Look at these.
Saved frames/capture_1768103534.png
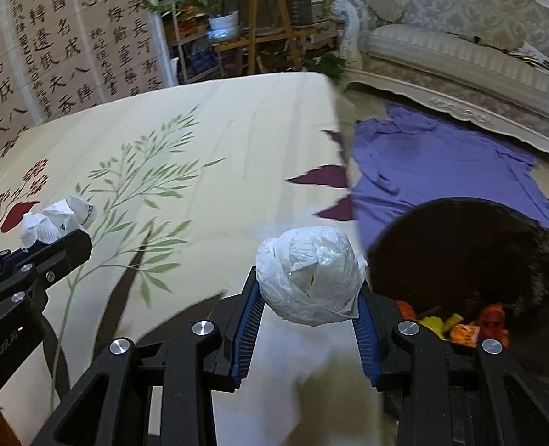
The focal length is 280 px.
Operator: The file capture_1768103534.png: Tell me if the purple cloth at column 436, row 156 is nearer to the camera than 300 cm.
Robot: Yes
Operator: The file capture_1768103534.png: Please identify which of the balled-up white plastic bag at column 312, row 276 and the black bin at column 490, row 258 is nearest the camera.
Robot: balled-up white plastic bag
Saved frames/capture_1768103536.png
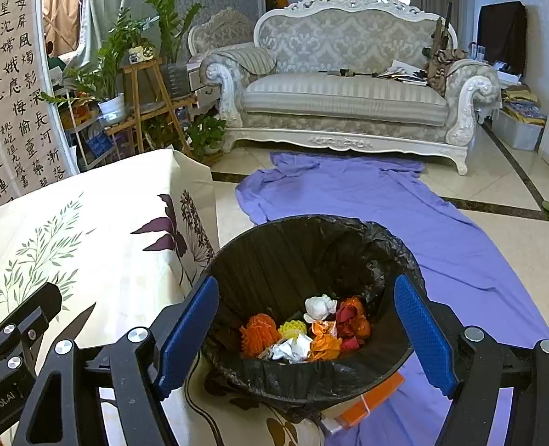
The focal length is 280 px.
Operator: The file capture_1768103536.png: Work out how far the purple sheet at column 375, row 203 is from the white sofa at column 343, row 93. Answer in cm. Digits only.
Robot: 67.4
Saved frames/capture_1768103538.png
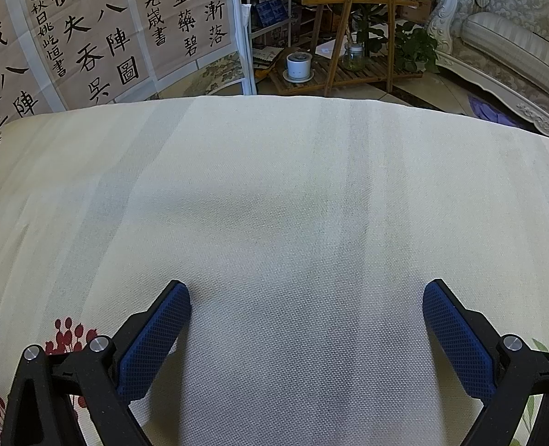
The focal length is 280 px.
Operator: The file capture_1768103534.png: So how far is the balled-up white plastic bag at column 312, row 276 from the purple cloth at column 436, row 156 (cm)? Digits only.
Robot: 134.3
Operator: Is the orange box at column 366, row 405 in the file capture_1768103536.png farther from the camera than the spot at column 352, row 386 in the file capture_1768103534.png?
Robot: Yes
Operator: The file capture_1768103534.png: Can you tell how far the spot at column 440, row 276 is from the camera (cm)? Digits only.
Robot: 32.1
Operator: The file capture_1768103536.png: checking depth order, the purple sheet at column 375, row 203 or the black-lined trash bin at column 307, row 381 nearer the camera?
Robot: black-lined trash bin
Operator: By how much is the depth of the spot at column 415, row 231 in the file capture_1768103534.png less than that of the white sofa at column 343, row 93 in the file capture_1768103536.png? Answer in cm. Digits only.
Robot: 118.1
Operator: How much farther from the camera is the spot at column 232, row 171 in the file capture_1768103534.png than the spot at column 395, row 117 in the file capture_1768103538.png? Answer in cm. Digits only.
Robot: 8.2
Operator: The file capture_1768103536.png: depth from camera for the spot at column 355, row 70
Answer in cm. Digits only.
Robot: 185.3
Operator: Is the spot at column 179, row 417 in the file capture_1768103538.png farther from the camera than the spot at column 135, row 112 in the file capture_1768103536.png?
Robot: No
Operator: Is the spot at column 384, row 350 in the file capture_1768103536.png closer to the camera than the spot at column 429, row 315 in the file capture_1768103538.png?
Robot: No
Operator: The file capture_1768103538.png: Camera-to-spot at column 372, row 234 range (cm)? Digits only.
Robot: 12.4
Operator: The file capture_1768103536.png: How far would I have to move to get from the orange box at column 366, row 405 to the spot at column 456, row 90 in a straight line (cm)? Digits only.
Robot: 159.7
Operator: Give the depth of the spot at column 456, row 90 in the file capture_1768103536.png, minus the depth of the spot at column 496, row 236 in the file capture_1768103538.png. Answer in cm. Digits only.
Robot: 112.1
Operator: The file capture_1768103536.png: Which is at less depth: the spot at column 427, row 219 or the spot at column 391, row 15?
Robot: spot at column 427, row 219
